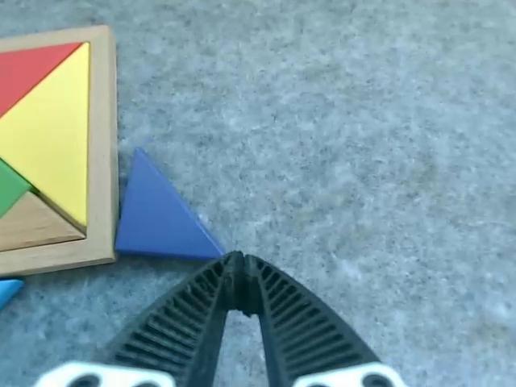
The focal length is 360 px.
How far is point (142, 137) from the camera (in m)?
0.17
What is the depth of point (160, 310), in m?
0.09
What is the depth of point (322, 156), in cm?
17.1
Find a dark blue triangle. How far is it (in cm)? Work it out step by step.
Position in the image: (157, 213)
Opposite edges: (117, 251), (182, 200)
Size in pixels = √((182 - 117)² + (251 - 200)²) = 83 px
Actual size ≈ 3.3 cm
Depth = focal length × actual size / size in pixels = 360 × 3.3 / 83 = 14.3 cm
